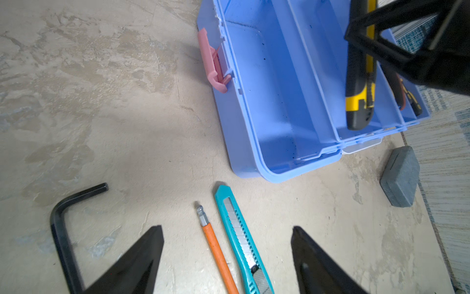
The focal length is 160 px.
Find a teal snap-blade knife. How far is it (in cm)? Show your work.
Position in the image: (257, 282)
Opposite edges: (231, 244), (252, 238)
Apparent span = sqrt((252 - 231)^2 + (244 - 238)^2) = 22 px
Real span: about 2.8 cm
Depth = focal length * real span / apparent span = 160 * 2.8 / 22 = 20.4 cm
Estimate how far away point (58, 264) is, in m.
0.139
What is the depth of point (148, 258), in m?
0.079
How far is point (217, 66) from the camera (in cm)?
19.0
